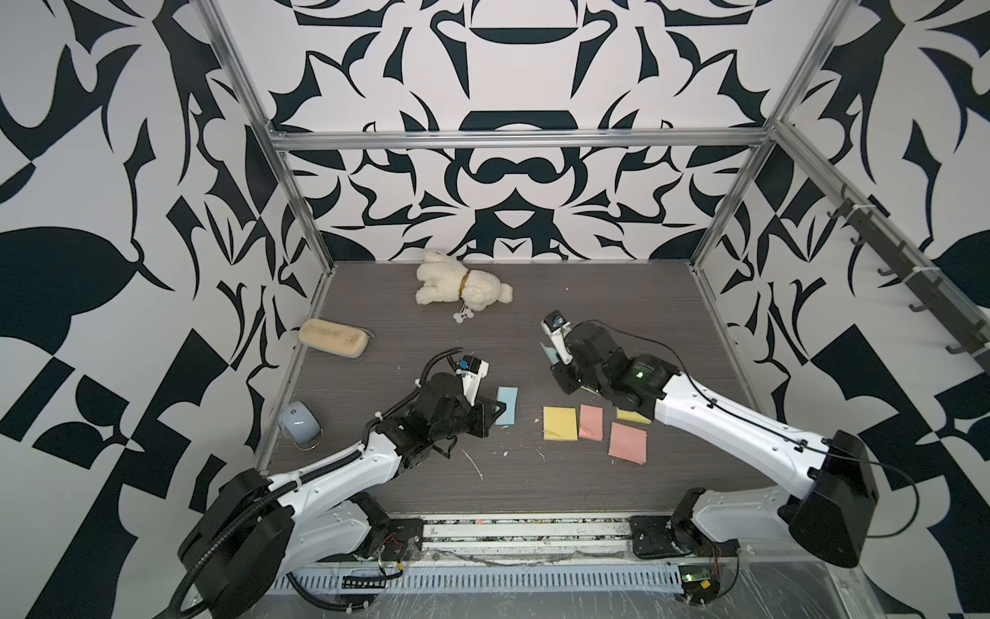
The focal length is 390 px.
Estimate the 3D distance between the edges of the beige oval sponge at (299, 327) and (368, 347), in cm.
19.2
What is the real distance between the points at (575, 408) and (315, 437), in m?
0.585
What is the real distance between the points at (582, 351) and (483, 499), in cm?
42.1
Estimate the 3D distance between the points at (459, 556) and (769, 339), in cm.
86.9
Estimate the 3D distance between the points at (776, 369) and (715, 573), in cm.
48.2
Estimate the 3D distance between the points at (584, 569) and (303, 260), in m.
1.013
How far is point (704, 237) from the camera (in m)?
1.189
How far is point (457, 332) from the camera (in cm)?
107.7
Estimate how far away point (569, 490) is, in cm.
81.4
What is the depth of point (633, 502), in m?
0.801
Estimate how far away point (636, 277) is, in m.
1.248
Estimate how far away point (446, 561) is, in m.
0.732
